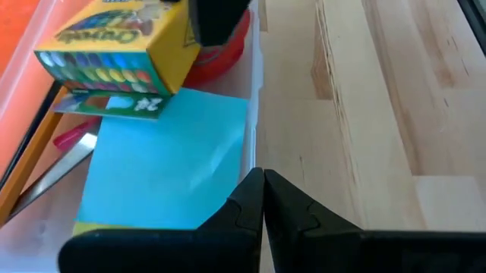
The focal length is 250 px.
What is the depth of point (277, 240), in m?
0.079
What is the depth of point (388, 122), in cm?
17.5
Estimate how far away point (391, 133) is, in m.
0.172
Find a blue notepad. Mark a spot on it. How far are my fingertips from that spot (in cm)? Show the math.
Where the fingertips would meet: pixel (267, 181), depth ≈ 11.0 cm
Blue notepad: pixel (164, 173), depth ≈ 12.5 cm
Forward = object depth - fingertip depth = 12.5 - 11.0 = 1.5 cm
Right of the fingertips ≈ -5.1 cm
Down from the fingertips ≈ -0.2 cm
Total distance = √(forward² + right² + down²) = √(1.5² + (-5.1)² + (-0.2)²) = 5.3 cm
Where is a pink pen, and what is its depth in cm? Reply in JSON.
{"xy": [64, 141], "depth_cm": 13.3}
